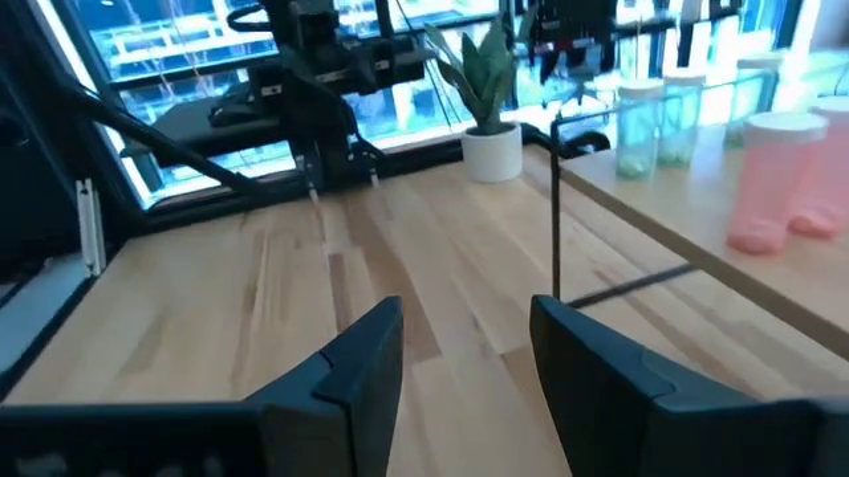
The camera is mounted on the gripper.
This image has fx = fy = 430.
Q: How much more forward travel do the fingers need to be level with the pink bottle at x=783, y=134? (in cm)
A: About 8.5 centimetres along the axis.
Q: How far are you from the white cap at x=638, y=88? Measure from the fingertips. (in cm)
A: That's about 22.0 centimetres.
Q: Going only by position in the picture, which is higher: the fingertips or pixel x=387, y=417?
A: In the picture, the fingertips appear higher than pixel x=387, y=417.
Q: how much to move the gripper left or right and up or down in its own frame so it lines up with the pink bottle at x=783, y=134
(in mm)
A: The gripper should go 134 millimetres right and 35 millimetres up.
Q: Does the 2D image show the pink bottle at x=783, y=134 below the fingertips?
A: No.
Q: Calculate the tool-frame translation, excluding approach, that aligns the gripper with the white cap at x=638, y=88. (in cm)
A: To line the gripper up with the white cap at x=638, y=88 in its own frame, it should move 11.4 centimetres right and 5.1 centimetres up.
